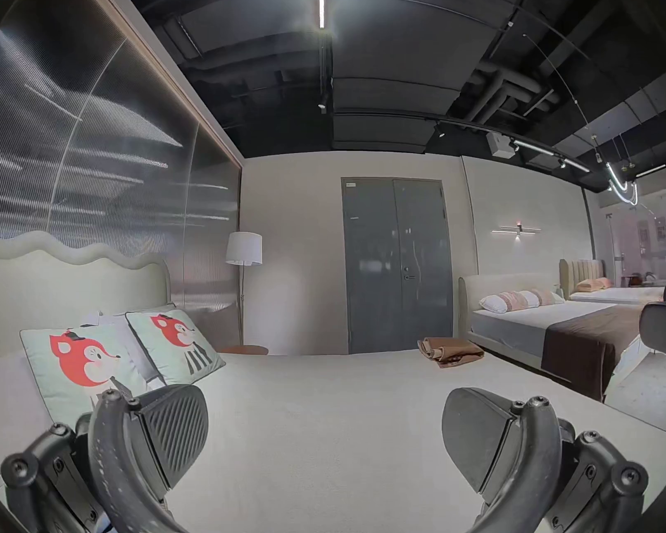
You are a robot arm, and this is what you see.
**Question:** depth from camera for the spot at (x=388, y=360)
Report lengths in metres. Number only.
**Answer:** 1.136

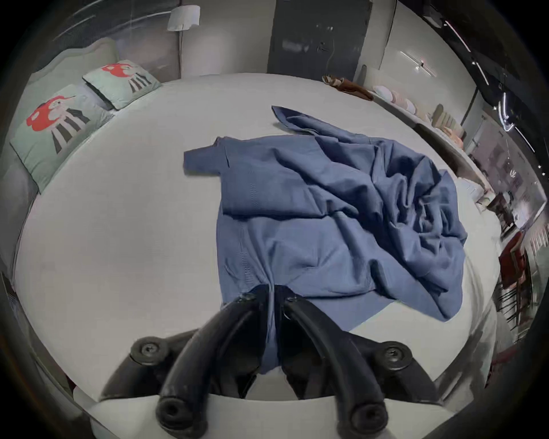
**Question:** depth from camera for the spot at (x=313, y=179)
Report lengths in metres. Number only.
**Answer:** 0.174

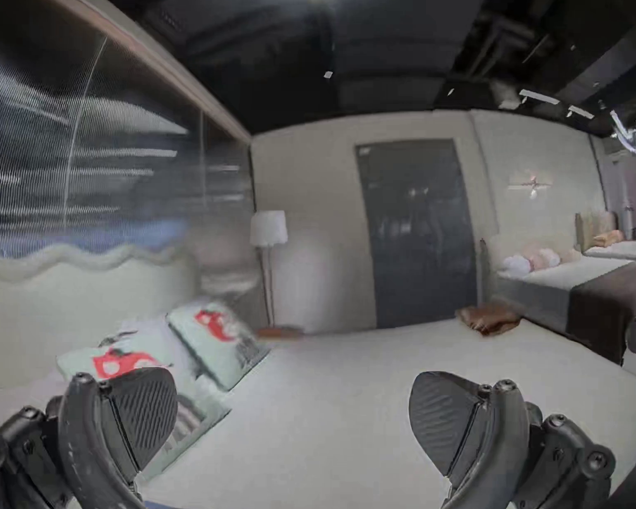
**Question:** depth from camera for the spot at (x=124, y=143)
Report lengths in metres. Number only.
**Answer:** 0.929

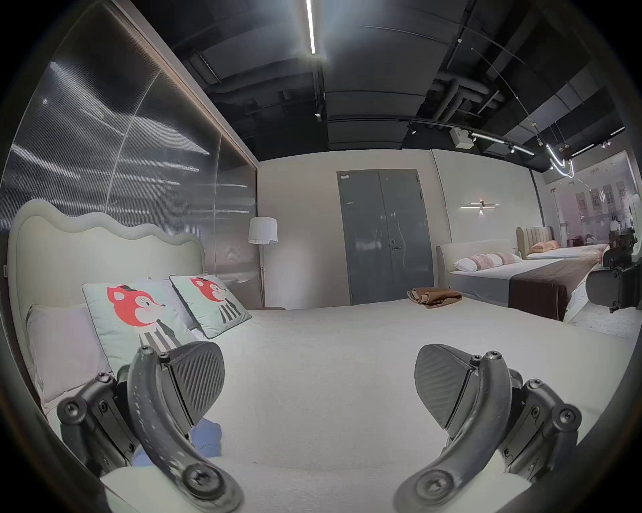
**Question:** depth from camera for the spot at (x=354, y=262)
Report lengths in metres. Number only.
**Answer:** 2.936

